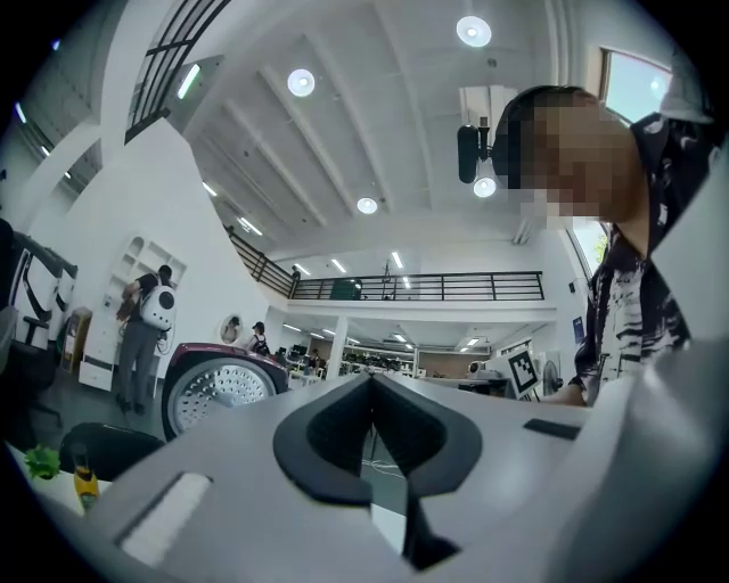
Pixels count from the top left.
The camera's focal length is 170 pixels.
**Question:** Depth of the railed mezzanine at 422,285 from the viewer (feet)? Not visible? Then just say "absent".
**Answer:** Roughly 15.0 ft

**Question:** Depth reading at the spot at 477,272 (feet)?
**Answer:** Roughly 13.2 ft

